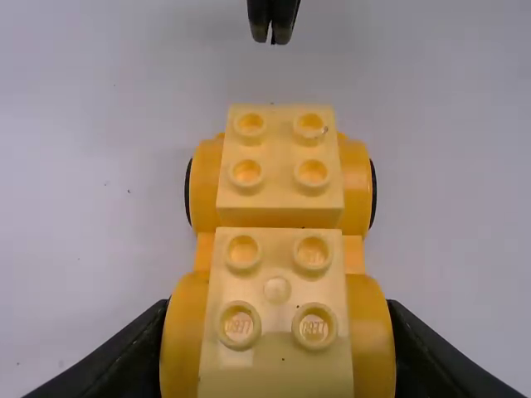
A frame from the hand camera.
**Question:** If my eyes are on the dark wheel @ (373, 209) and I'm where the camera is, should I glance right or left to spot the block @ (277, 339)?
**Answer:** left

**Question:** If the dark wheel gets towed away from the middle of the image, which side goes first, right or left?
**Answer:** right

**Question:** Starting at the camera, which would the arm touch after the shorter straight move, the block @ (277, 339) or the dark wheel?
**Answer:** the block

